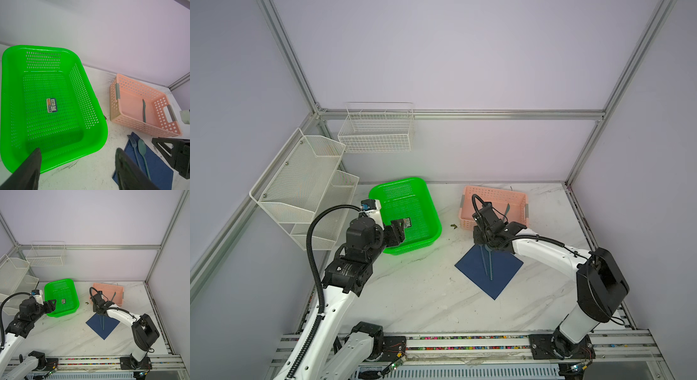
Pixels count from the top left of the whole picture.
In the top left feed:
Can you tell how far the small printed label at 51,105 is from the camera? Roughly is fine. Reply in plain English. 40 cm, roughly.
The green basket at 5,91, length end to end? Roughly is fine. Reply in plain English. 38 cm.
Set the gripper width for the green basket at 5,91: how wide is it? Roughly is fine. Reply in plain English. Probably around 27 cm.
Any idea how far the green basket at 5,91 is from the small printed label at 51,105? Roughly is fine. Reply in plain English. About 16 cm, straight-line.
